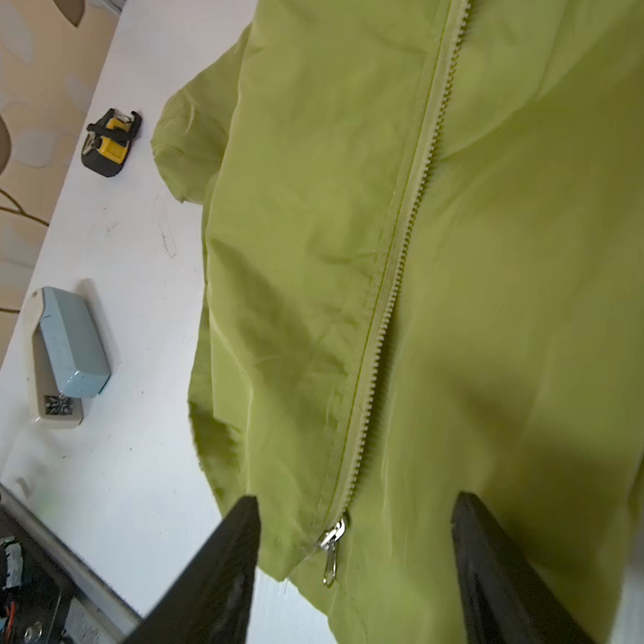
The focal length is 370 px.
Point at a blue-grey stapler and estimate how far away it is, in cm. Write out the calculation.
Position in the image: (66, 353)
Edge pixels: (63, 290), (71, 426)
Apparent size = √((71 - 63)² + (426 - 290)²) = 136 px
Physical size ≈ 14.1 cm
Depth = focal length × physical size / apparent size = 370 × 14.1 / 136 = 38.4 cm
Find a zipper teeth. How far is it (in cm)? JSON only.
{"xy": [400, 268], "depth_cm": 18.2}
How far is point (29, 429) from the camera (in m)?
0.425
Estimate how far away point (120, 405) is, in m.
0.344
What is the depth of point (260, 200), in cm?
21.0
